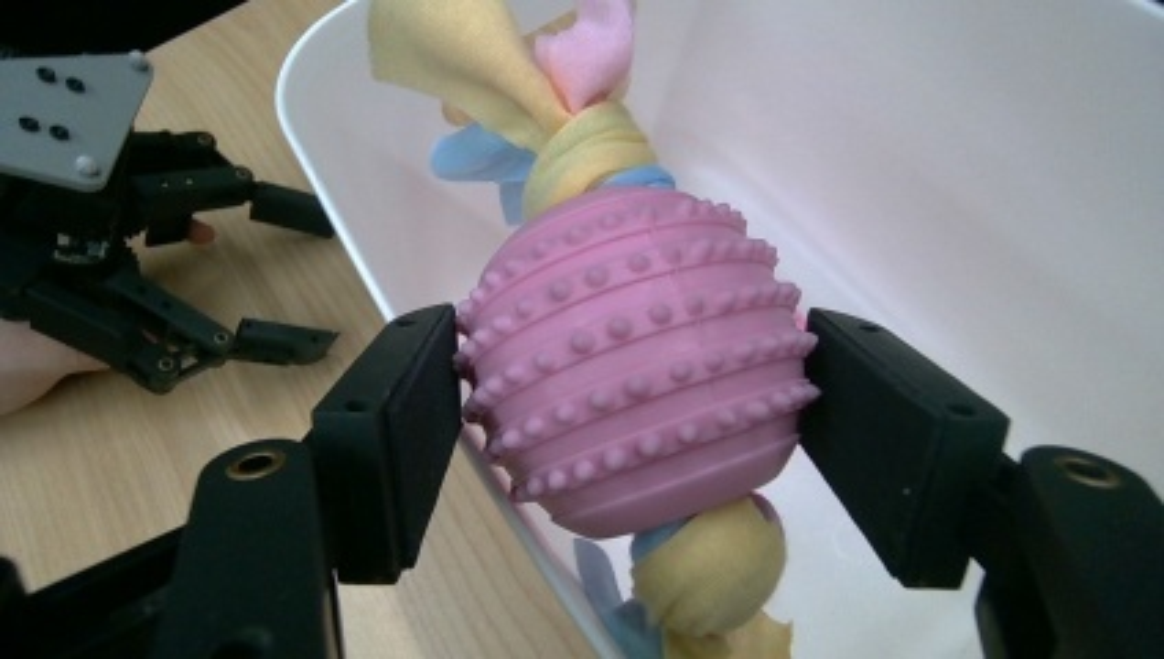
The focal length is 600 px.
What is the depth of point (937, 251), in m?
0.220
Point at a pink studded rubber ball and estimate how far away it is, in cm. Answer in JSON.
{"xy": [635, 347], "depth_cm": 7.9}
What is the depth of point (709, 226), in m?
0.088
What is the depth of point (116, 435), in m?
0.279
